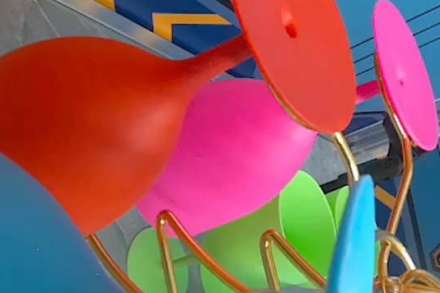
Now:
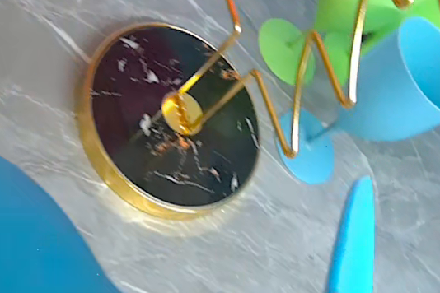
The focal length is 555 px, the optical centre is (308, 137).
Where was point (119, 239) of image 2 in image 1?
out of view
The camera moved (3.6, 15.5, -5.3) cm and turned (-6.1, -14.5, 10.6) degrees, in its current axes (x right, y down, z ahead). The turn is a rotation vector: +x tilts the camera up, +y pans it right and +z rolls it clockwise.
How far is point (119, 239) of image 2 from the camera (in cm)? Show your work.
Same point in image 1: out of view, so can't triangulate
Depth: about 39.9 cm
